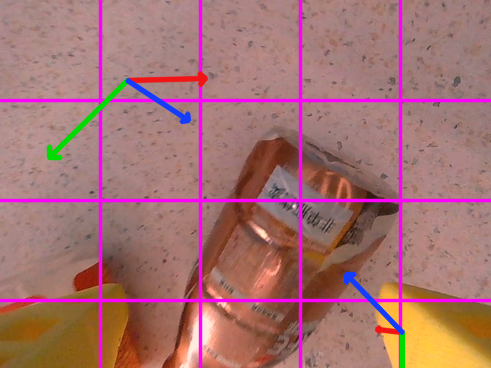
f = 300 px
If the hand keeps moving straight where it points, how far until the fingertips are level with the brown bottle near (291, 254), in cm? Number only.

0.9

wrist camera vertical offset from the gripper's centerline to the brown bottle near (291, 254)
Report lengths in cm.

up by 1.1

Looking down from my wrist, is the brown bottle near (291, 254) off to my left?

No.

